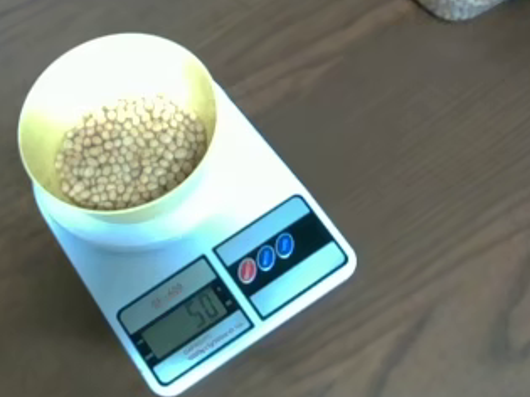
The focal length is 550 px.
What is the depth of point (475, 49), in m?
0.395
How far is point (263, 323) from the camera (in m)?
0.334
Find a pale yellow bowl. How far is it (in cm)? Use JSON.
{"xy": [120, 66], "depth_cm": 34.3}
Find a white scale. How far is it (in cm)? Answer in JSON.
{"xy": [199, 293], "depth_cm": 34.0}
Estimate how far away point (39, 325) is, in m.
0.366
